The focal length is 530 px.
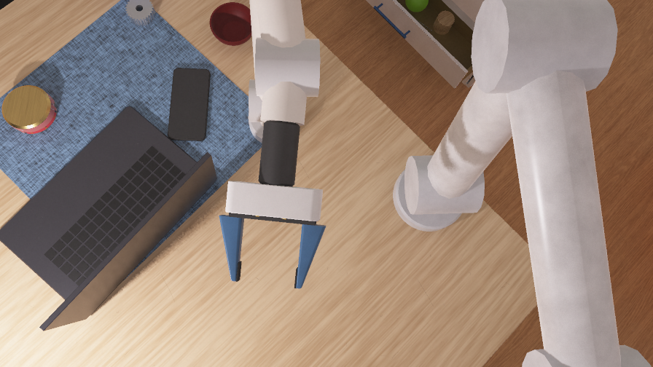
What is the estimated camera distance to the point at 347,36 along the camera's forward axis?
211.0cm

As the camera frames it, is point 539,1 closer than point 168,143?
Yes

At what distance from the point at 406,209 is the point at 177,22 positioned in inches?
22.98

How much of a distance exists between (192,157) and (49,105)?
271 mm

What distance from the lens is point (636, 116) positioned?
2.123 meters

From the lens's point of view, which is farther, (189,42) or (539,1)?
(189,42)

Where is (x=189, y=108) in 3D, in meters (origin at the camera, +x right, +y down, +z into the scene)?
(-0.261, -0.142, 1.007)

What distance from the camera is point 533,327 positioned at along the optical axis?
1891 mm

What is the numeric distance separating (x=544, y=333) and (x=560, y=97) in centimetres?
26.6

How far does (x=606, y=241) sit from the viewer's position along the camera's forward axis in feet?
6.524

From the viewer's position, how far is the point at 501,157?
80.17 inches

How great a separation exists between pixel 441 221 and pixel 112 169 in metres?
0.607

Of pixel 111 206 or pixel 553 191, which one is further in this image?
pixel 111 206

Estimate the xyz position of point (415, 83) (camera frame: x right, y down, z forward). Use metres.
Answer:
(0.351, -0.394, 2.084)

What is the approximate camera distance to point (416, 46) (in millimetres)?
1921

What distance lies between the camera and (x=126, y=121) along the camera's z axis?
3.242ft

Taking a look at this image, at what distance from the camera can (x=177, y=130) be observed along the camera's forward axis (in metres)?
0.995
